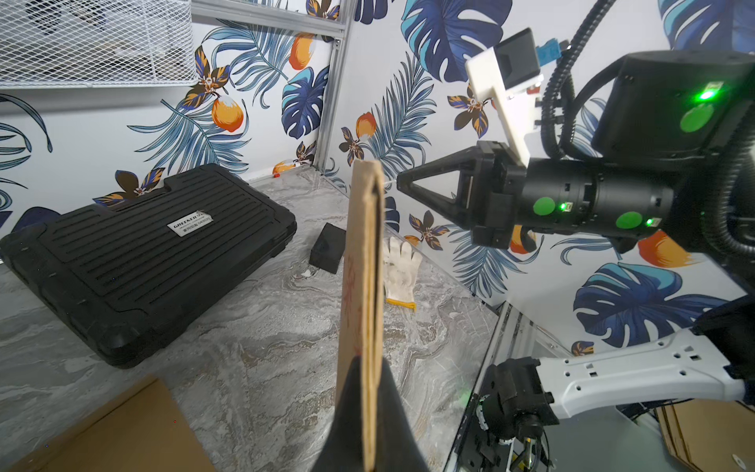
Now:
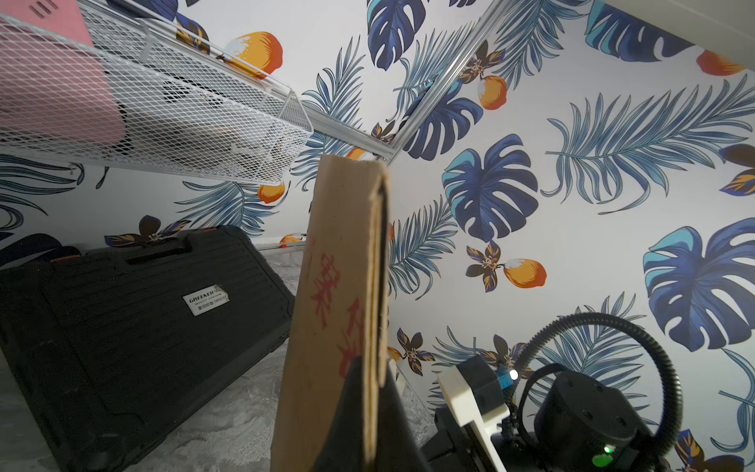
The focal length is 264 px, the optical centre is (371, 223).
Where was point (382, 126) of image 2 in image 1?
[317, 0]
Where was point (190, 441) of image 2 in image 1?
[211, 329]
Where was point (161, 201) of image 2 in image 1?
[121, 153]
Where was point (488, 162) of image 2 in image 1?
out of view
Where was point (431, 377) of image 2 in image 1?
[451, 247]
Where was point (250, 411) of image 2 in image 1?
[262, 302]
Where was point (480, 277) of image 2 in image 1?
[470, 124]
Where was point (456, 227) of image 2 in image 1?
[431, 80]
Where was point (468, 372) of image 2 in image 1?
moved
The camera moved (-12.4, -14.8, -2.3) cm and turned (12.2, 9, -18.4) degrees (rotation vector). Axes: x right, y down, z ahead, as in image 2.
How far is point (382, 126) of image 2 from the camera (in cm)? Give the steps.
Same point in image 1: (317, 0)
Lens distortion: small, but non-square pixels can throw off triangulation
Depth ≈ 74.8 cm
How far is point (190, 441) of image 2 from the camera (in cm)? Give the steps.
Same point in image 1: (211, 329)
Lens distortion: small, but non-square pixels can throw off triangulation
Depth ≈ 38.4 cm
